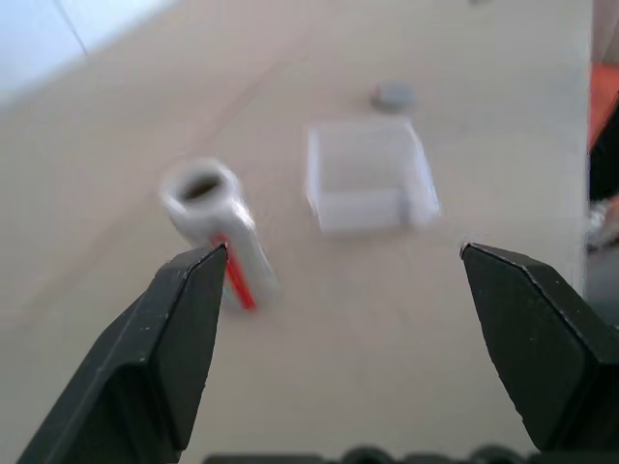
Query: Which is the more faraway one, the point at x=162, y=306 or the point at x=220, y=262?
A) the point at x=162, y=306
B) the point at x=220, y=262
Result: B)
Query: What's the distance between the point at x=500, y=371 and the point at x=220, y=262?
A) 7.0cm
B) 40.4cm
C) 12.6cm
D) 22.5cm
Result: A)
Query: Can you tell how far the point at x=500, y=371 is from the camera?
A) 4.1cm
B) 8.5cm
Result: B)
